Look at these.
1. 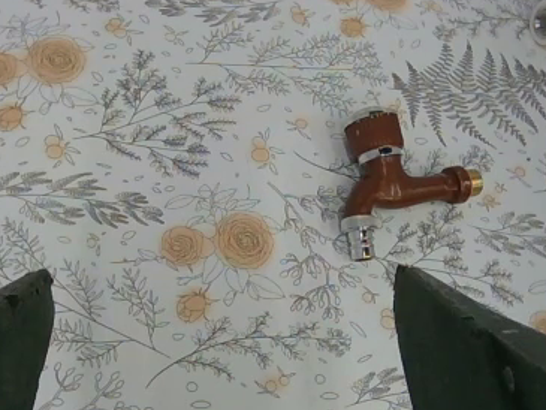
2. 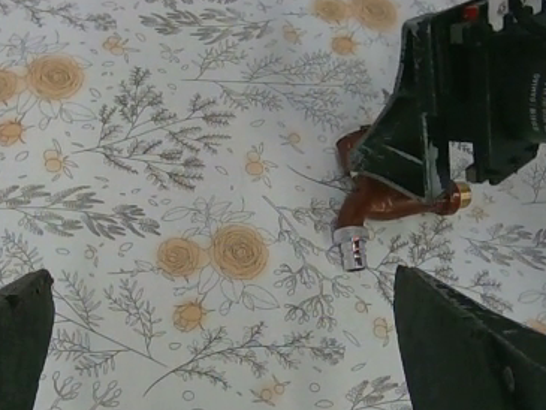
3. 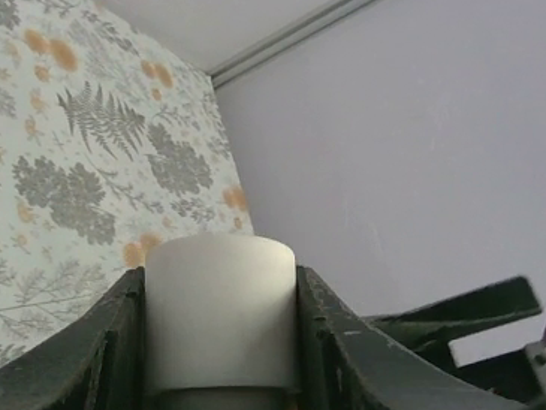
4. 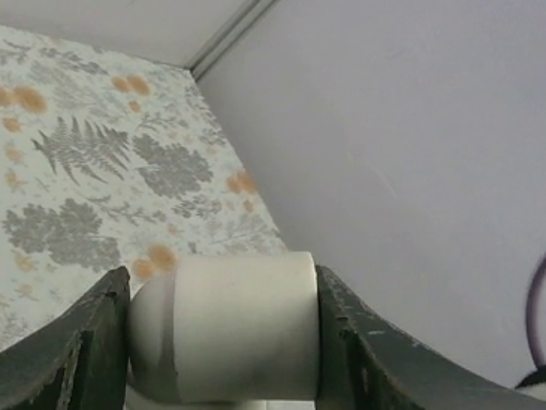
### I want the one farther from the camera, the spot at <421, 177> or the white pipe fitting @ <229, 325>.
spot at <421, 177>

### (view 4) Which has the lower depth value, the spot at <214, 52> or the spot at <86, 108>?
spot at <86, 108>

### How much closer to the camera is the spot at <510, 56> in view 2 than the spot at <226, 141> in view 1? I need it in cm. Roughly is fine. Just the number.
11

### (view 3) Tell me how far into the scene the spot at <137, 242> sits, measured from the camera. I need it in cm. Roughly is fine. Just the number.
63

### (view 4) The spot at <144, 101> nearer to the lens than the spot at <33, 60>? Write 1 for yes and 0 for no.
0

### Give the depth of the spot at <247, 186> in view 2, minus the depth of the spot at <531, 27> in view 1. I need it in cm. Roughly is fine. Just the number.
-12

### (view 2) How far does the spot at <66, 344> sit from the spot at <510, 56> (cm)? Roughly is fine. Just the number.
29

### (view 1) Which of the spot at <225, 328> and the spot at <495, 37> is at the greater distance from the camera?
spot at <495, 37>

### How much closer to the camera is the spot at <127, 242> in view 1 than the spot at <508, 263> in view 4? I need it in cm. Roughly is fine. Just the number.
43

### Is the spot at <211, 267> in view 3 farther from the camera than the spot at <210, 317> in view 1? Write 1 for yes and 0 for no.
0

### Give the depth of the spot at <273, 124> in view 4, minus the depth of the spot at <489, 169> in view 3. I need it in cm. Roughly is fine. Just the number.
14

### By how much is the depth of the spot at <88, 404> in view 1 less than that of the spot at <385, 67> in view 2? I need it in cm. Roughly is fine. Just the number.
18

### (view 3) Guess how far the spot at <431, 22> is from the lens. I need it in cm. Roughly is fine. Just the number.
90

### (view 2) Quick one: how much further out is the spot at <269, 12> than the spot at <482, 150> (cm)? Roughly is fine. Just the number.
17

